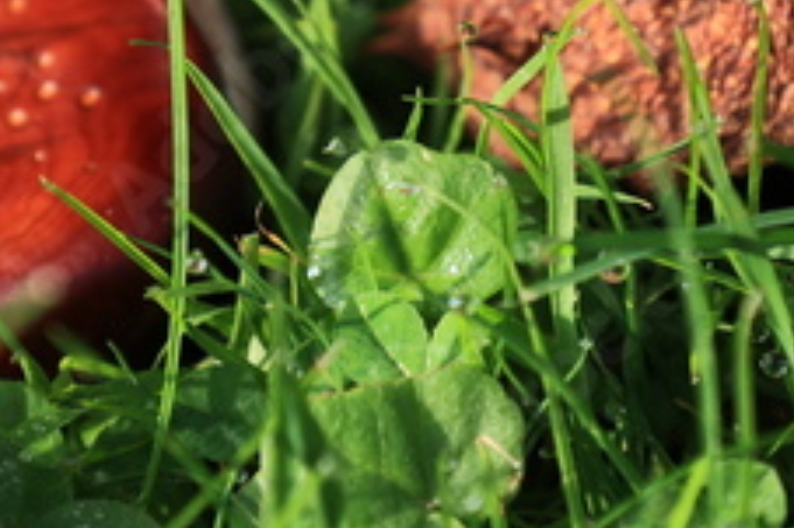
Can I get the width of the green leaf located at (414, 229) in meters? Digits only. Answer: 0.013
